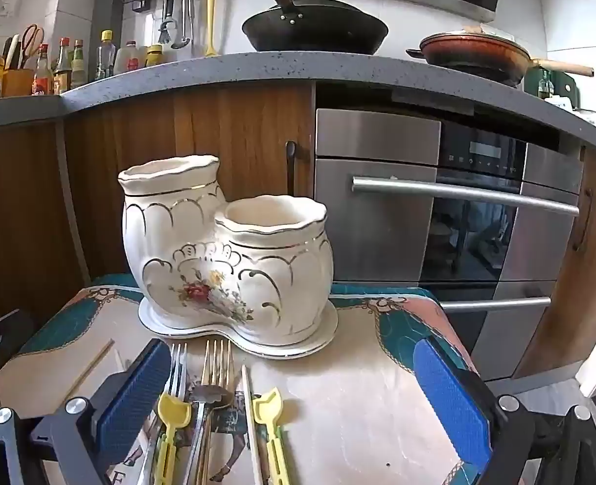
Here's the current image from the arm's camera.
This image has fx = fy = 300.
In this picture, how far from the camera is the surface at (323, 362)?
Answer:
It's roughly 9.0 inches from the lens.
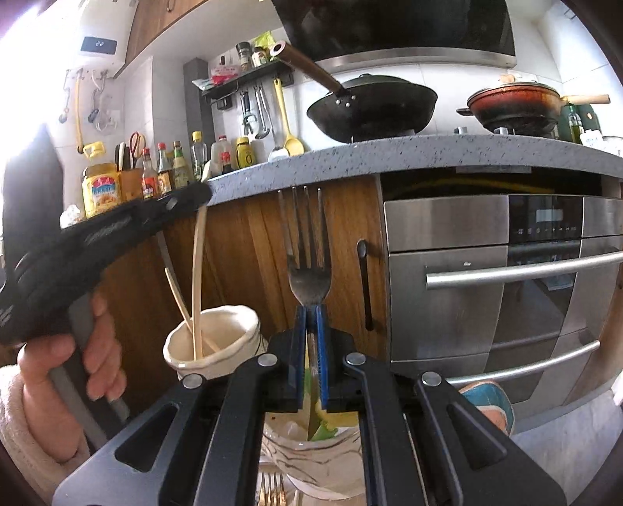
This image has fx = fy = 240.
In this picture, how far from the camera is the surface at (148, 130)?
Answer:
It's roughly 28.2 inches from the lens.
